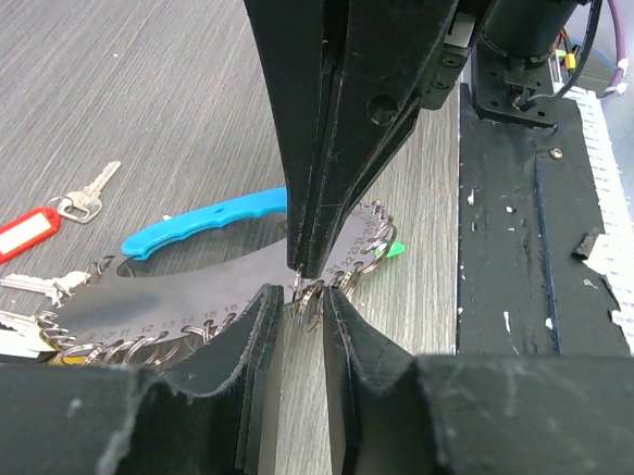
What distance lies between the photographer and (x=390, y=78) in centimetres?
10.8

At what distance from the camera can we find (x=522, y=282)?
278mm

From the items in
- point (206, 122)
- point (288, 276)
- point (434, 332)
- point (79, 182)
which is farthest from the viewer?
point (206, 122)

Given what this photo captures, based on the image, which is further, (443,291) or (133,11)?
(133,11)

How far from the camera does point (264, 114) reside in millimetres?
332

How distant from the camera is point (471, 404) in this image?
32 mm

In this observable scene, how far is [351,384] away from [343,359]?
0.064 ft

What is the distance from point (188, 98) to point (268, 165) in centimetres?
9.1

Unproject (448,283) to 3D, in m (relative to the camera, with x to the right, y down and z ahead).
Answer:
(0.083, 0.029, 0.271)

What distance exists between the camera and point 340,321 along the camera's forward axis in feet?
0.35

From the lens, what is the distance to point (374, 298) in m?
0.26

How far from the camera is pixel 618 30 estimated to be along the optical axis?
43.6cm

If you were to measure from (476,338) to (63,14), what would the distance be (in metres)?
0.42

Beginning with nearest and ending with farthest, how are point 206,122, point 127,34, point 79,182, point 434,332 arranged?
point 434,332 < point 79,182 < point 206,122 < point 127,34

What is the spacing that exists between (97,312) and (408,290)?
173 millimetres

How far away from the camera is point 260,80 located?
0.35 meters

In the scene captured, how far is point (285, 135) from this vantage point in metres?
0.13

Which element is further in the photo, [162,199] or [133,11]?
[133,11]

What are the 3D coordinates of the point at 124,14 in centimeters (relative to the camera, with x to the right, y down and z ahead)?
(-17.2, -19.9, 37.9)

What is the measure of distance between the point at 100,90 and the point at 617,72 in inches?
18.02

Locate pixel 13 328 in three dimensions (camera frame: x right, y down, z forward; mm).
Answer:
(-163, 49, 224)

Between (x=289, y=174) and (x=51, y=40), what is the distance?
0.33 m

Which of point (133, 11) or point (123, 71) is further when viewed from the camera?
point (133, 11)
